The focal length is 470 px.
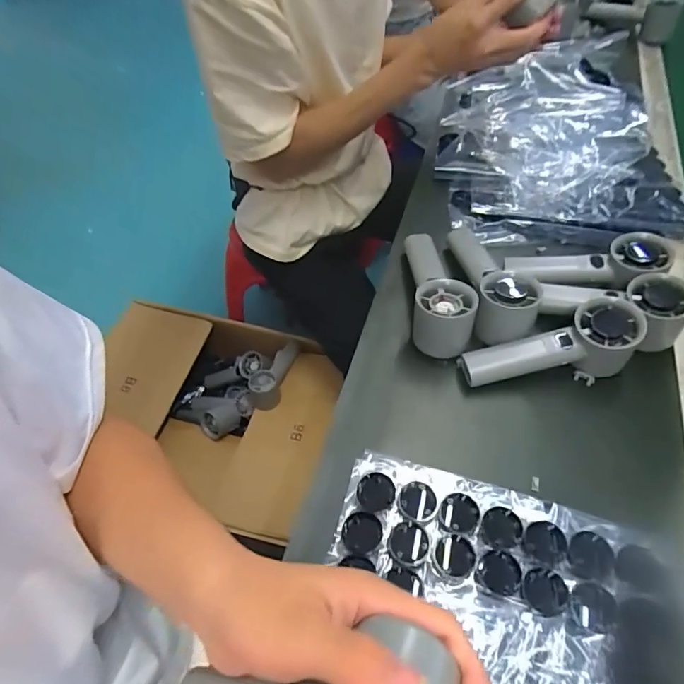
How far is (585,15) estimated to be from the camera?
962 mm

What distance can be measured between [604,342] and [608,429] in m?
0.102

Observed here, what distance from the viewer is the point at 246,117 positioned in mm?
609

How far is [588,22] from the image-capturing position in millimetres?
945

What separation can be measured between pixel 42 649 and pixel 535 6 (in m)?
0.733

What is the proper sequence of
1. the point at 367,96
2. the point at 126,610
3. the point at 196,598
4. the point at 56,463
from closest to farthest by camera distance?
the point at 196,598 → the point at 56,463 → the point at 126,610 → the point at 367,96

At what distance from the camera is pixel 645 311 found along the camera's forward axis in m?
0.443

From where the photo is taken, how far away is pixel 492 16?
22.79 inches

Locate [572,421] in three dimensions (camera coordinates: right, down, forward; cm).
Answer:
(23.0, 7.9, 47.3)

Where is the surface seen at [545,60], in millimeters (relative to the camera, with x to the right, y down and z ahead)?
(343, -475, 799)

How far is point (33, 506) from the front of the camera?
0.281 m

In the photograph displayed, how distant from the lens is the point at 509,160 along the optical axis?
0.603 metres

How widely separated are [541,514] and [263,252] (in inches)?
23.93

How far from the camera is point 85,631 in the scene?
308mm

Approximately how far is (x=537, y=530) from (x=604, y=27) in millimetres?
982

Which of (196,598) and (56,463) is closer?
(196,598)

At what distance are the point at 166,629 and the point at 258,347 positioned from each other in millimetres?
651

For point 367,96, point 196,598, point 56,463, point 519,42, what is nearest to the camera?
point 196,598

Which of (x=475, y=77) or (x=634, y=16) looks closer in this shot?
(x=475, y=77)

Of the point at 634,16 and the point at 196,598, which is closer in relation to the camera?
the point at 196,598

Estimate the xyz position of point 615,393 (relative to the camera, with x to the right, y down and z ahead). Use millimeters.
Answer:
(262, 50, 455)

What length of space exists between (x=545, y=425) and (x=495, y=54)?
43.9 centimetres

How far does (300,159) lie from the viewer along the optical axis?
71.5 cm
